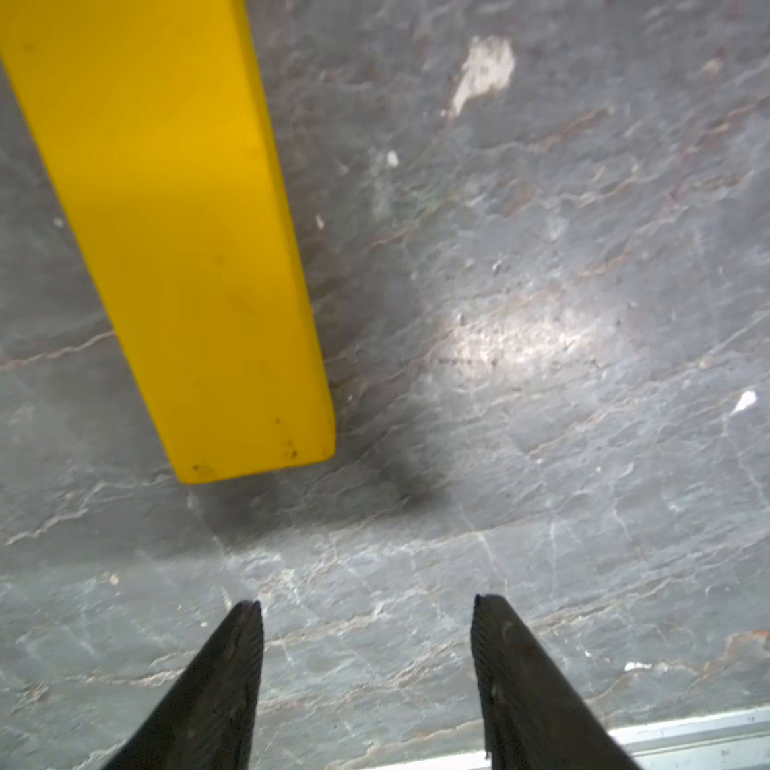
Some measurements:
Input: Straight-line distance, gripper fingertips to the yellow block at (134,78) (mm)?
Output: About 100 millimeters.
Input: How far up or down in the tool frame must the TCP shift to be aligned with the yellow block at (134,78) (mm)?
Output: Up 95 millimeters.
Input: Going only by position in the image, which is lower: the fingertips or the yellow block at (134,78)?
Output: The fingertips.
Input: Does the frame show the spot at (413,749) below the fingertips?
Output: Yes.
